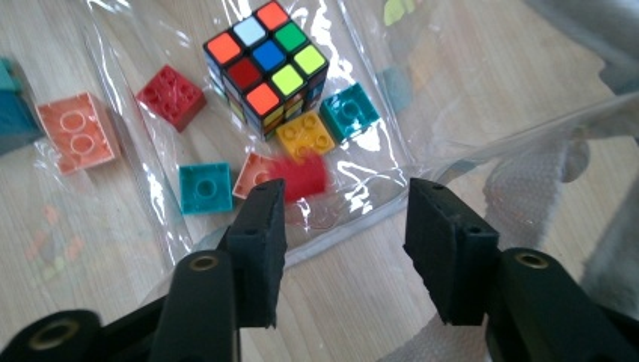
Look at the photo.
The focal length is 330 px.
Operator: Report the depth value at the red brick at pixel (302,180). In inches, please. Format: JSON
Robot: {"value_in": 8.9}
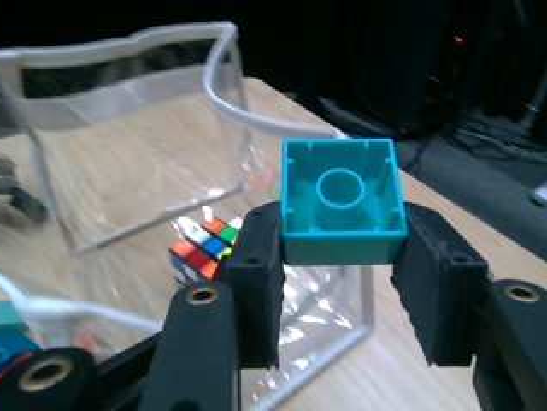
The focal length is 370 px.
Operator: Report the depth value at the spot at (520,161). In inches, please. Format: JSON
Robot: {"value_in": 65.9}
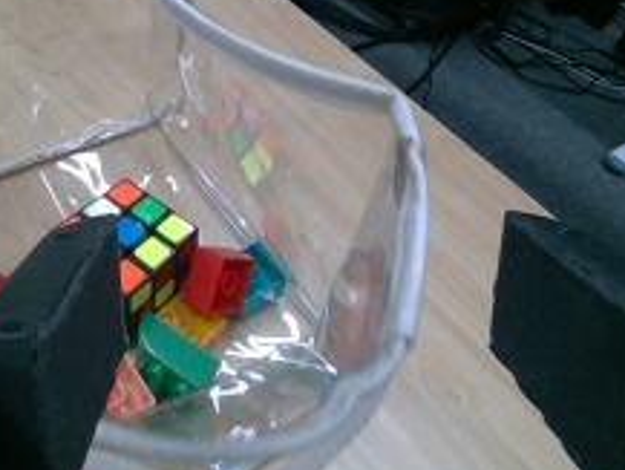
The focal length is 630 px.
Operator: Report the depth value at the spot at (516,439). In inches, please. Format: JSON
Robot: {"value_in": 14.4}
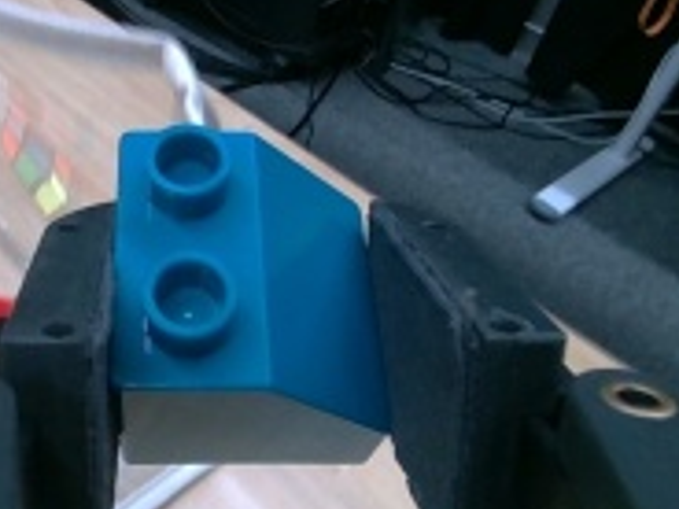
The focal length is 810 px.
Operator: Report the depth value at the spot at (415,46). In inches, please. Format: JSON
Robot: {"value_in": 87.9}
